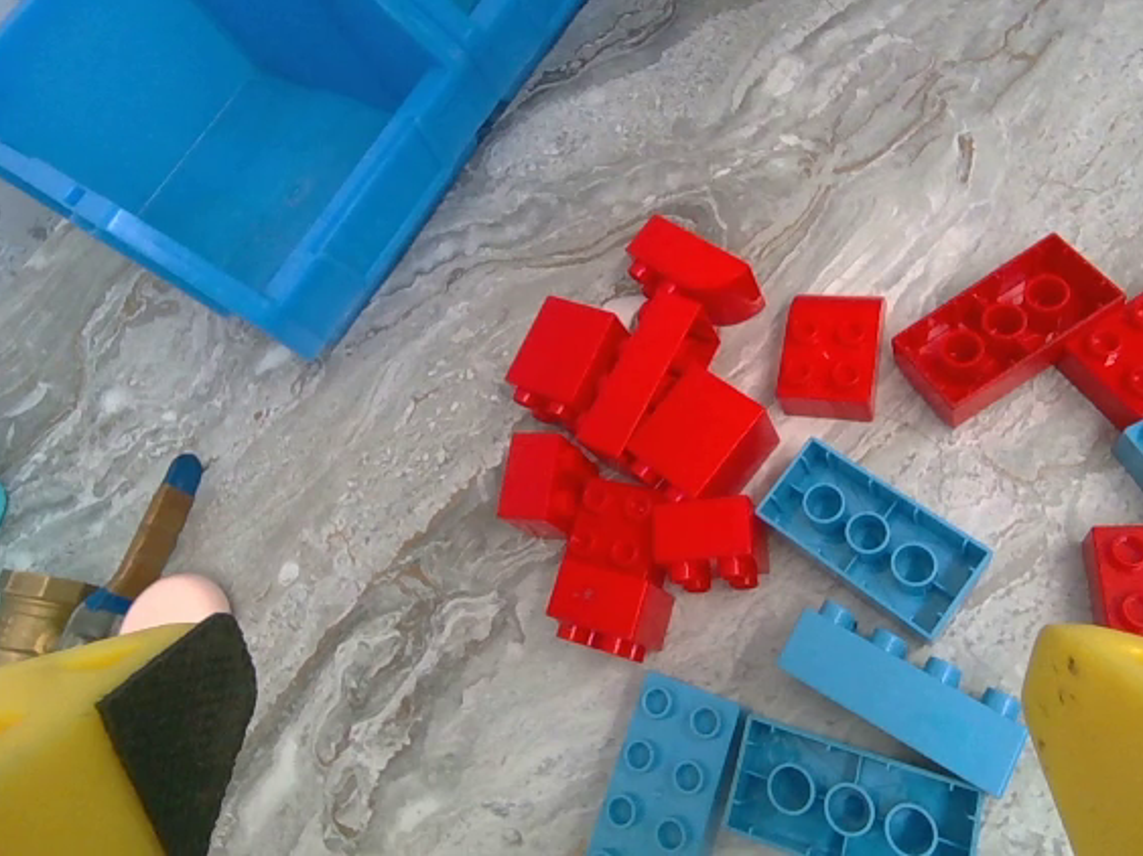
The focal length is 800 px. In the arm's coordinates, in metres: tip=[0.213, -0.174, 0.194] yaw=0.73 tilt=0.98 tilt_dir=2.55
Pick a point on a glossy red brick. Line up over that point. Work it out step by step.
Glossy red brick: pixel (835, 333)
Going straight down, the gripper lands at: (828, 741)
Error right in the picture ≈ 0.018 m
Error up in the picture ≈ 0.129 m
Picture right, in the arm's axes = (cos(yaw), sin(yaw)) = (cos(0.73), sin(0.73)) = (0.745, 0.667)
Picture up, in the arm's axes = (-sin(yaw), cos(yaw)) = (-0.667, 0.745)
Move = error right × picture right + error up × picture up = 0.018 × (0.745, 0.667) + 0.129 × (-0.667, 0.745) = (-0.073, 0.108) m
Goal = tip + move = (0.213, -0.174) + (-0.073, 0.108) = (0.140, -0.066) m
Length of the move = √((-0.073)² + 0.108²) = 0.130 m
Lined up before moving (within 0.02 m)? 0.130 ≥ 0.02, so no
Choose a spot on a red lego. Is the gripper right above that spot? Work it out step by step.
Red lego: pixel (997, 333)
Going straight down, the gripper lands at: (828, 741)
Error right in the picture ≈ 0.070 m
Error up in the picture ≈ 0.121 m
Picture right, in the arm's axes = (cos(yaw), sin(yaw)) = (cos(0.73), sin(0.73)) = (0.745, 0.667)
Picture up, in the arm's axes = (-sin(yaw), cos(yaw)) = (-0.667, 0.745)
Move = error right × picture right + error up × picture up = 0.070 × (0.745, 0.667) + 0.121 × (-0.667, 0.745) = (-0.029, 0.137) m
Goal = tip + move = (0.213, -0.174) + (-0.029, 0.137) = (0.184, -0.037) m
Length of the move = √((-0.029)² + 0.137²) = 0.140 m
Lined up (within 0.02 m)? 0.140 ≥ 0.02, so no
